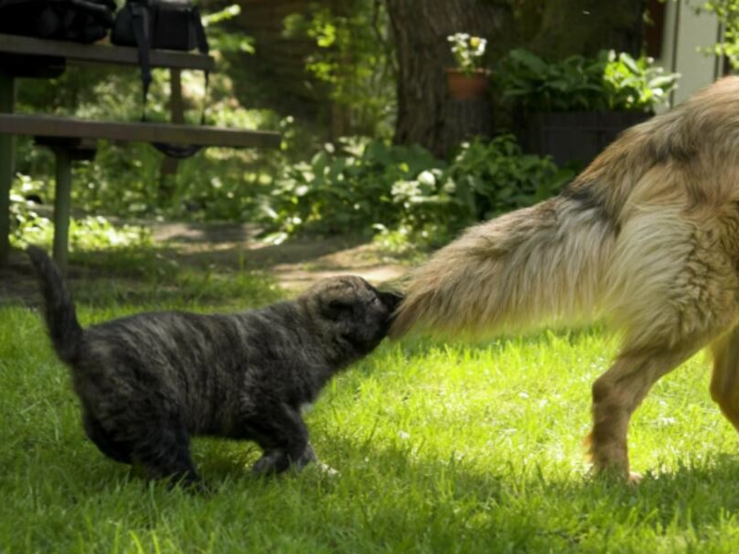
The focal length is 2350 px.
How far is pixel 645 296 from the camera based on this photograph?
7698 millimetres

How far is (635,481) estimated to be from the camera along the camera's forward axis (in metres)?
7.33

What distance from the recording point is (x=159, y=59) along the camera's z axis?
14.8m

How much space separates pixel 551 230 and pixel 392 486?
1.41 m

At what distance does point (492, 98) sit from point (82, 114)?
10.3 m

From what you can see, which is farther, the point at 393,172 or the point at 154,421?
the point at 393,172

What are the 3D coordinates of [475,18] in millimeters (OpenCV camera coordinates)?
(936, -2276, 20676)

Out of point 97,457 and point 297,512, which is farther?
point 97,457

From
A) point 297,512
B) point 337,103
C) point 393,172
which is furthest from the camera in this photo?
point 337,103

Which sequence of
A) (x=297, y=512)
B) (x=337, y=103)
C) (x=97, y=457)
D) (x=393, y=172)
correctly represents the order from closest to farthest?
(x=297, y=512)
(x=97, y=457)
(x=393, y=172)
(x=337, y=103)

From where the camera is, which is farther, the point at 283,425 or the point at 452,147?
the point at 452,147

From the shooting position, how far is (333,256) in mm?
17335

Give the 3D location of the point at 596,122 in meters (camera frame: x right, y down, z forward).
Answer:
(1.82, -1.24, 18.79)

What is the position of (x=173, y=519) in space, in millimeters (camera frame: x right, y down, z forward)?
(-521, 645, 6241)

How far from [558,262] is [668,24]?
24027mm

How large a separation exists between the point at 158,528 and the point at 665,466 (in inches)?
94.0

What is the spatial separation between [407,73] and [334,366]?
1304 cm

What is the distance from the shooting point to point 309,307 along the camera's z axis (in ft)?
26.4

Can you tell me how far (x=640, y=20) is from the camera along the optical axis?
69.5 feet

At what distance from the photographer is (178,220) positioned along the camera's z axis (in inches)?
902

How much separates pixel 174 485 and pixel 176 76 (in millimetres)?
15074

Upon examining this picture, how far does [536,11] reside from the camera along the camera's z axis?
2102 cm

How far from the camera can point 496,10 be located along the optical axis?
20.9 meters
